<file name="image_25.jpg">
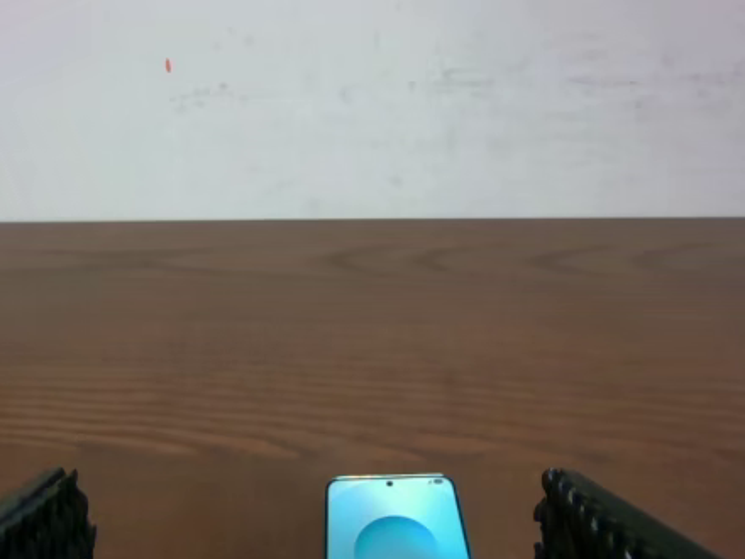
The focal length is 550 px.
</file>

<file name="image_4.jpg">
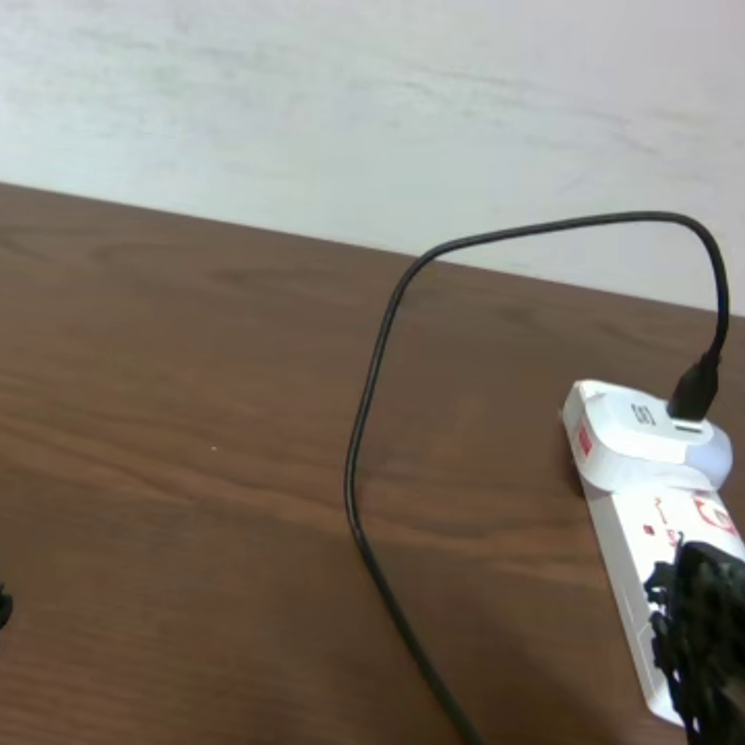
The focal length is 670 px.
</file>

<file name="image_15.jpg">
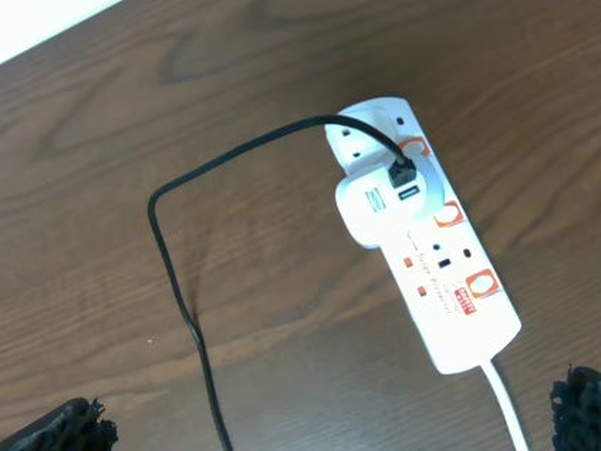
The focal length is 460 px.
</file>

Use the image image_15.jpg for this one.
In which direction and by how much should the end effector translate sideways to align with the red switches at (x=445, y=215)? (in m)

right: 0.092 metres

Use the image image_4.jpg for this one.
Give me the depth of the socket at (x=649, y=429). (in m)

~0.321 metres

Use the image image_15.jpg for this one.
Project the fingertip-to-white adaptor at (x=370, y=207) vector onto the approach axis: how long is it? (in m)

~0.217 metres

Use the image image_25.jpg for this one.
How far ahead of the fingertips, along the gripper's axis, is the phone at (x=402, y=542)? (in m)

~0.116 metres

